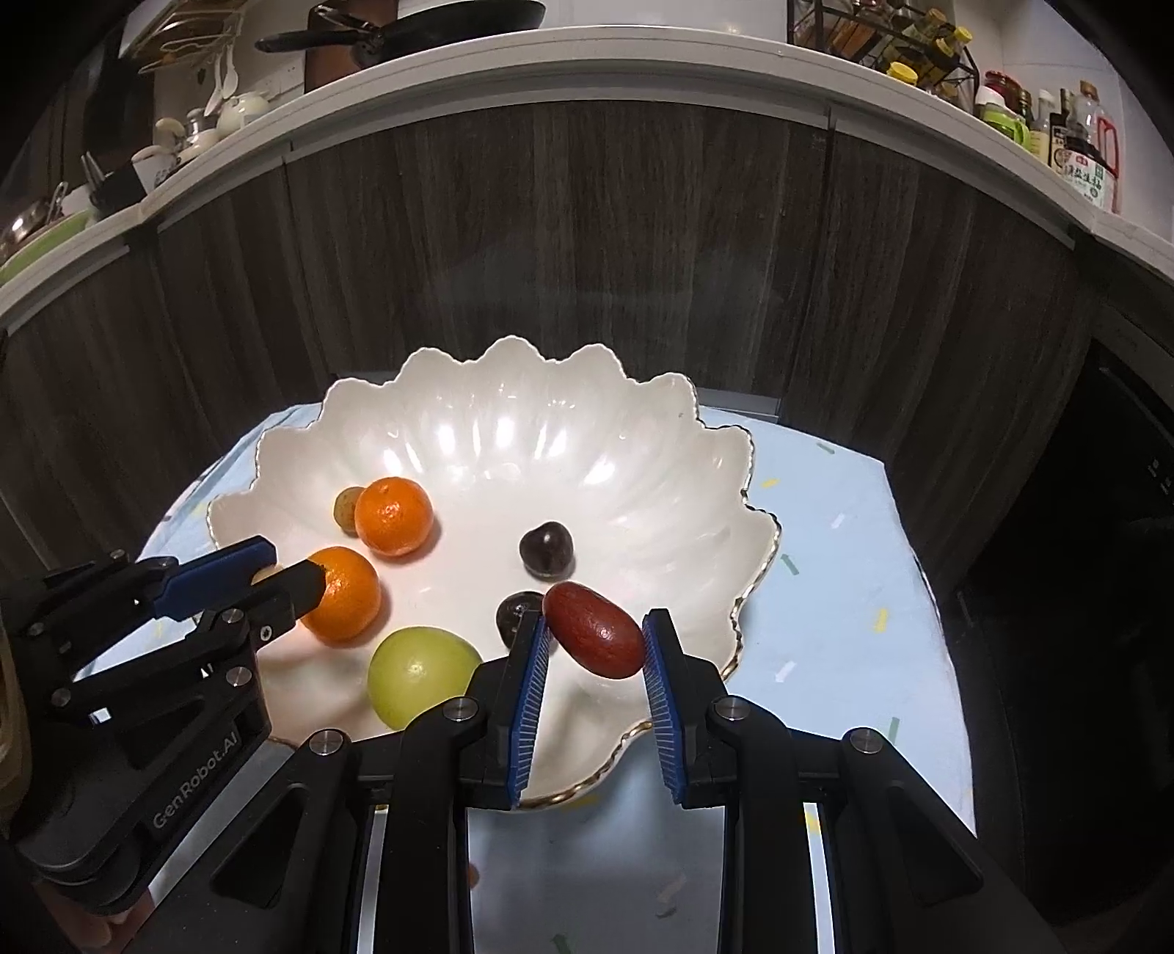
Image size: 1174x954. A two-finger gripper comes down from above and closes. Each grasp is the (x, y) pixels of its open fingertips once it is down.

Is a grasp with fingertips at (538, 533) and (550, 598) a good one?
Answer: Yes

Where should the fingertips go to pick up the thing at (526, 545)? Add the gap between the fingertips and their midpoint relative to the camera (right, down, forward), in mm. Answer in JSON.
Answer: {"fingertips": [[497, 574], [599, 552]], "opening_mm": 54, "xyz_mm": [-23, 30, 232]}

